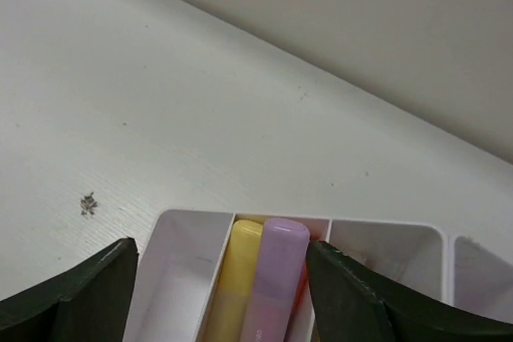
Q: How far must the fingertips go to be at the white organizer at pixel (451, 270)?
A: 103 millimeters.
